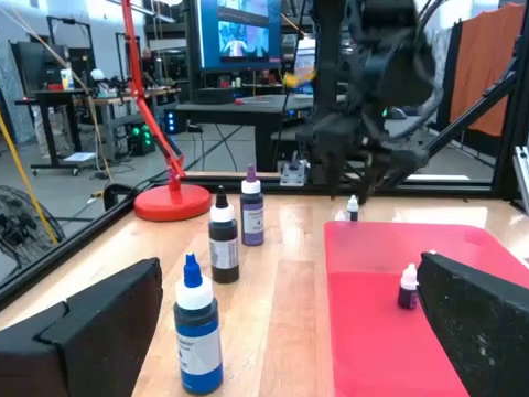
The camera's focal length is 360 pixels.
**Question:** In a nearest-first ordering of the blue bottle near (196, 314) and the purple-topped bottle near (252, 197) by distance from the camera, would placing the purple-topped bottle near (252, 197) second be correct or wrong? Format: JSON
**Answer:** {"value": "correct"}

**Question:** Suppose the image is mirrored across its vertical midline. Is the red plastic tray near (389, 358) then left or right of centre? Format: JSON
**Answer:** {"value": "left"}

